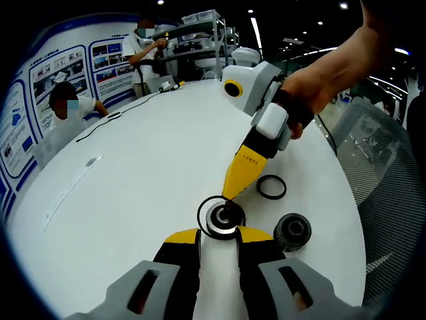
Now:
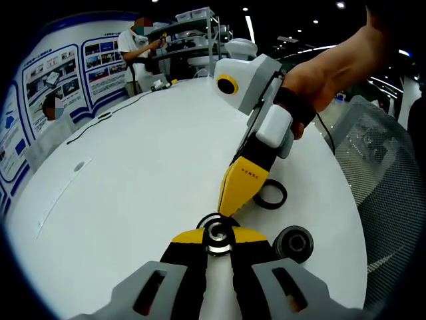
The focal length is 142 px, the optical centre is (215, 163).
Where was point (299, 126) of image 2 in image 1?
[297, 126]
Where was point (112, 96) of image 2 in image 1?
[120, 96]
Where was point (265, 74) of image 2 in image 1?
[265, 79]
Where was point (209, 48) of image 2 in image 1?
[216, 50]
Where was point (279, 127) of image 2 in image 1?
[276, 121]
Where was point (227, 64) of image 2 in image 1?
[233, 70]
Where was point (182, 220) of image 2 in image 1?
[191, 208]
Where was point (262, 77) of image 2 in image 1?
[263, 81]
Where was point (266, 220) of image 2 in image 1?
[268, 210]
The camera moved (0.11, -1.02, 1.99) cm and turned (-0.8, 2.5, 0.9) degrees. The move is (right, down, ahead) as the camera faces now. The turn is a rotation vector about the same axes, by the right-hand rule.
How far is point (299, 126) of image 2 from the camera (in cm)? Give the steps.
Match in image 1: (297, 126)
Lens distortion: too large to triangulate
Depth by eye ~ 14.8 cm
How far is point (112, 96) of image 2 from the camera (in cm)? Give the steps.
Match in image 1: (120, 96)
Lens distortion: too large to triangulate
Depth by eye ~ 160.5 cm
